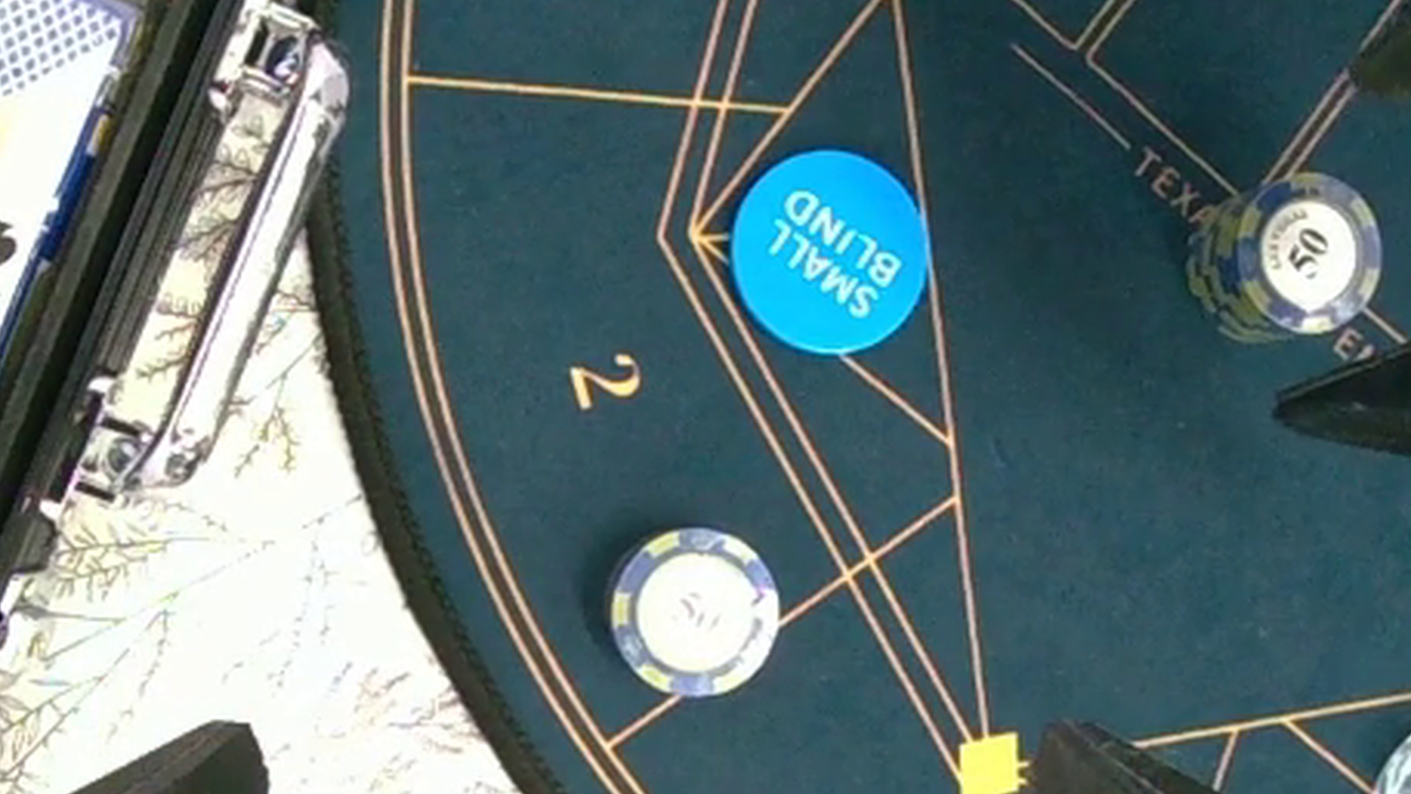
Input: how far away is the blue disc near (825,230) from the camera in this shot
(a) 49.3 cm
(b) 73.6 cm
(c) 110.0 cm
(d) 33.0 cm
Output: d
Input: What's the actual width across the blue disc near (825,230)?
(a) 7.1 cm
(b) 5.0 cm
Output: b
